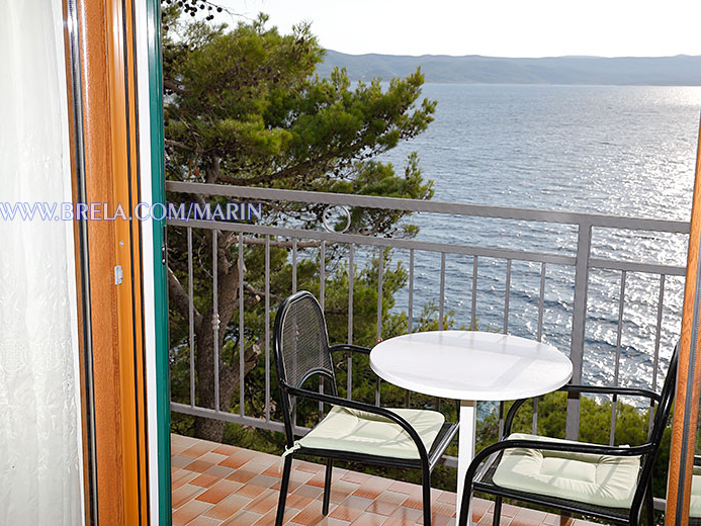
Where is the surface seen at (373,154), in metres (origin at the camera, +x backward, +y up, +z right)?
(-7.38, 1.05, 0.23)

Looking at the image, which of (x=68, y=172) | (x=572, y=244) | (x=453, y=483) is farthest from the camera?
(x=572, y=244)

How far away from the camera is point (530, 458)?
2385mm

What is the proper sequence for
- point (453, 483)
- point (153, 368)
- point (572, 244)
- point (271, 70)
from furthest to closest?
point (572, 244) > point (453, 483) > point (271, 70) > point (153, 368)

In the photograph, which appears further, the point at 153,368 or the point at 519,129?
the point at 519,129

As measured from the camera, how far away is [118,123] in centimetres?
194

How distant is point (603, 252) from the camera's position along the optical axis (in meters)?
10.7

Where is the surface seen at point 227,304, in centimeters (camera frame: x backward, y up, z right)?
(-758, -42, -122)

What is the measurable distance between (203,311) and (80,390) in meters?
6.01

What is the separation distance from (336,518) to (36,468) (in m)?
1.40

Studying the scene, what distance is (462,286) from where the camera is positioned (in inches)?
407

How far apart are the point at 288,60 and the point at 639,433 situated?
5.36 meters

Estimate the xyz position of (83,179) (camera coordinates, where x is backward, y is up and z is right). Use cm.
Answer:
(-186, 20, -65)

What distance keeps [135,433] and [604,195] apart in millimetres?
10035

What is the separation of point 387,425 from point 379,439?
0.12 meters

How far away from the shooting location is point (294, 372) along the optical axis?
2.63m

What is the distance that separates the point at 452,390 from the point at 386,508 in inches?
41.6

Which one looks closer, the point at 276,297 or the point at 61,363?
the point at 61,363

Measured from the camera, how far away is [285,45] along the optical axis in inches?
272

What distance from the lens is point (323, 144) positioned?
7.25 m

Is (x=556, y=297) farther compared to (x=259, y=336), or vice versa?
(x=556, y=297)

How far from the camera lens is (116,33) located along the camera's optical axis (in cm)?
191

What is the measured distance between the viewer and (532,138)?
450 inches
